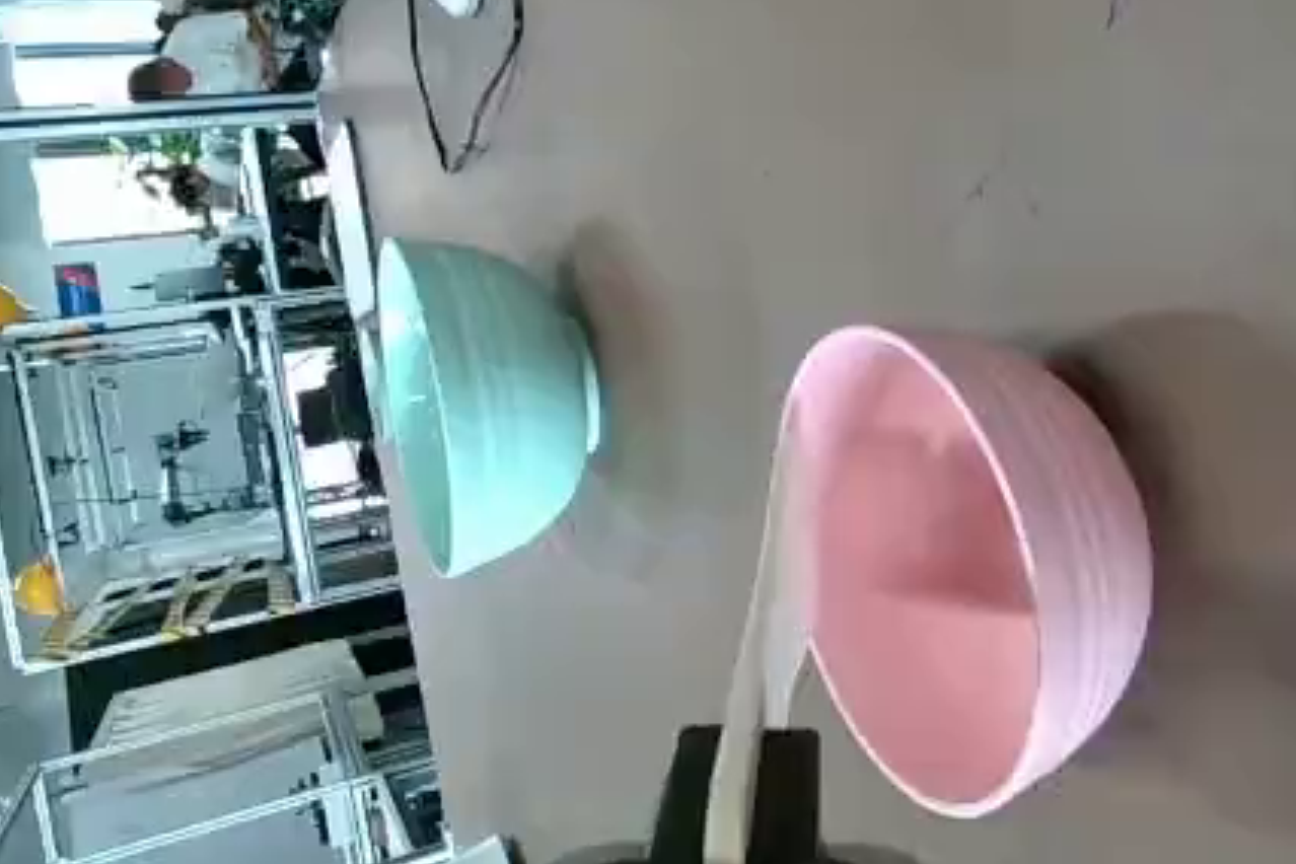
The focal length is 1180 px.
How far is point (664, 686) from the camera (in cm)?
66.0
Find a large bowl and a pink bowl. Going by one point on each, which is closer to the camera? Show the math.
Large bowl: pixel (491, 372), depth ~ 60.6 cm
Pink bowl: pixel (972, 527), depth ~ 32.8 cm
Compare the depths: 32.8 < 60.6
Answer: pink bowl
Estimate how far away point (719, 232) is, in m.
0.49
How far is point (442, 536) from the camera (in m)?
0.72
